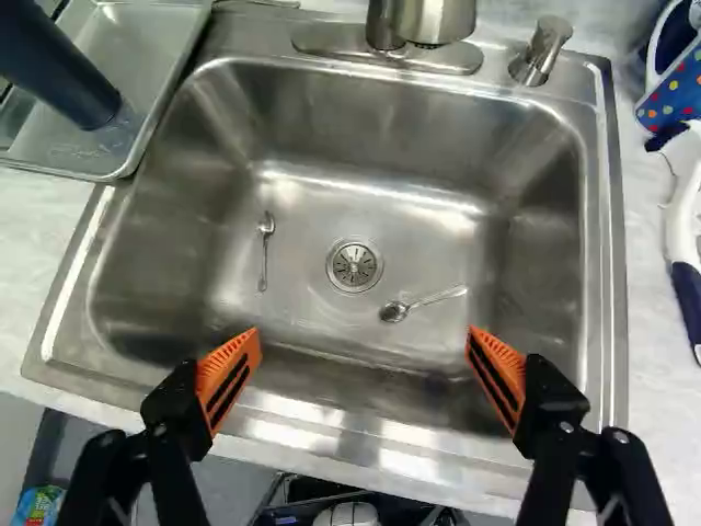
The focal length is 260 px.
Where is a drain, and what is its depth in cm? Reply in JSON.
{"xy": [354, 263], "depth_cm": 50.6}
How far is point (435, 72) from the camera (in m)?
0.344
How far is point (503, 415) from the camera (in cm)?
13.5
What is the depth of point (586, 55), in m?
0.354
